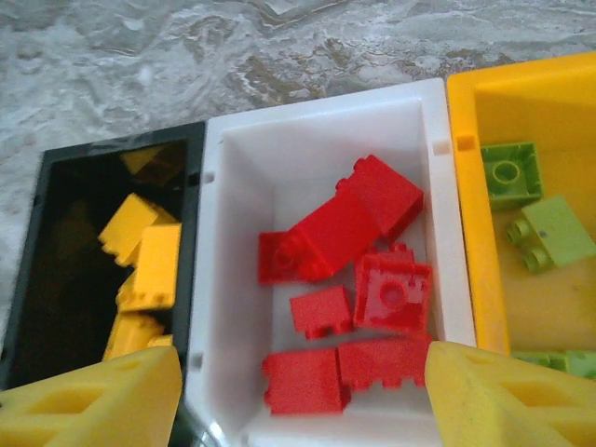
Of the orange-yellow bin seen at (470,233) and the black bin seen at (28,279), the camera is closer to the orange-yellow bin.
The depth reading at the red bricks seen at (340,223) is 19.0 centimetres.
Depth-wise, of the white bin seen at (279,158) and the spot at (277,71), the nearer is the white bin seen at (279,158).
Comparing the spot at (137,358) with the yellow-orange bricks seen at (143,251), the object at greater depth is the yellow-orange bricks seen at (143,251).
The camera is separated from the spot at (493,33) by 24.3 centimetres.
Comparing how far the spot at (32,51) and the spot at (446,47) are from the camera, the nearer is the spot at (446,47).
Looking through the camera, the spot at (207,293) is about 17.1 centimetres away.
